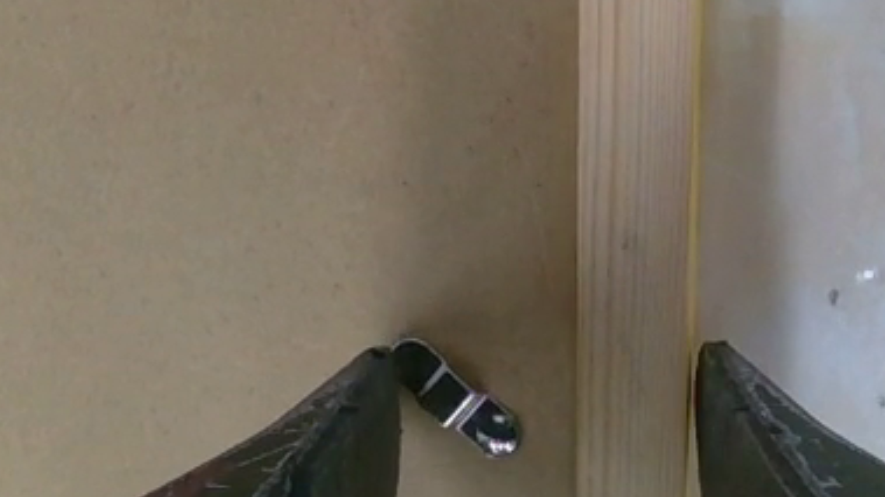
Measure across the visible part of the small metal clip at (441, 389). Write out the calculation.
Actual span: about 2.4 cm
Opposite edges: (393, 350), (515, 448)
Span in pixels = sqrt((515 - 393)^2 + (448 - 350)^2) = 156 px
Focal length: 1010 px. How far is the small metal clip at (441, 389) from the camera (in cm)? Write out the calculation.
Distance = focal length * actual span / span in pixels = 1010 * 2.4 / 156 = 15.5 cm
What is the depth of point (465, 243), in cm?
15.3
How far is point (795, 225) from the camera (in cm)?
14.8
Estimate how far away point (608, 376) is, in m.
0.142
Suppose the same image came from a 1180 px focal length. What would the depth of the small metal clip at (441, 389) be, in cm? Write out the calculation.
Distance = focal length * actual span / span in pixels = 1180 * 2.4 / 156 = 18.2 cm
